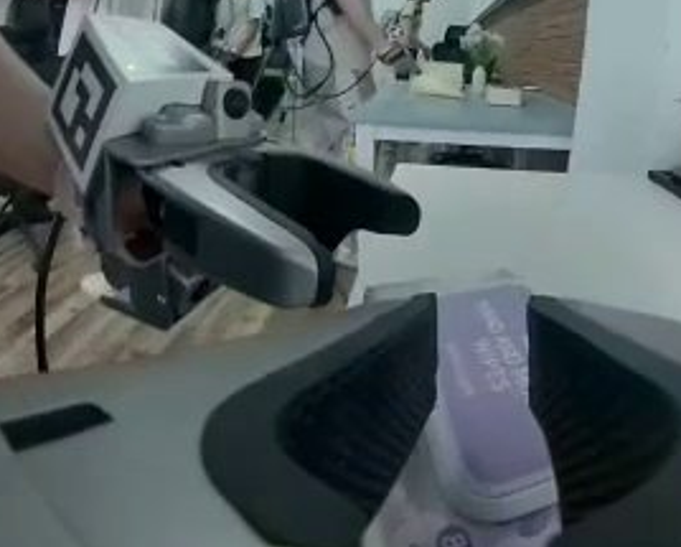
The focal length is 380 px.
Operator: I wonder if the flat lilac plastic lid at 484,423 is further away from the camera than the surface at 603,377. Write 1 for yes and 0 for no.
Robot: 1
